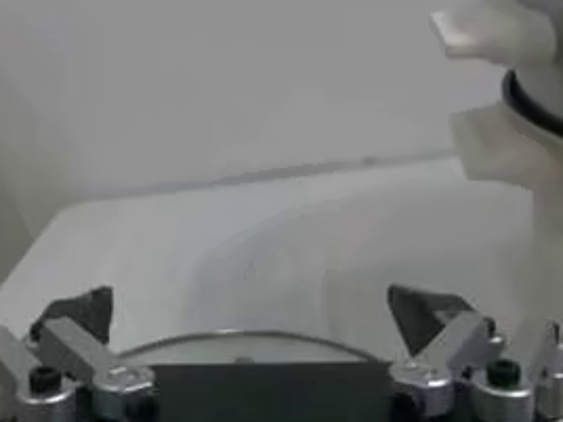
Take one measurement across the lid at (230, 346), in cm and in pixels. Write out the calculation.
Physical span ≈ 13.9 cm
Edge pixels: (135, 348), (345, 345)
Span in the image = √((345 - 135)² + (348 - 345)²) = 210 px
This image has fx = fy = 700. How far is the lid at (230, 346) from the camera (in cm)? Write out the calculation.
Distance from the camera = focal length · physical span / span in the image = 700 · 13.9 / 210 = 46.3 cm
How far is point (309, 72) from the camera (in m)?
0.675
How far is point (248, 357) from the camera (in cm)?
42.3
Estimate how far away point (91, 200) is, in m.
0.755
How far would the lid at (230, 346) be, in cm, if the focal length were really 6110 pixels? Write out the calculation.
Distance from the camera = focal length · physical span / span in the image = 6110 · 13.9 / 210 = 404.4 cm
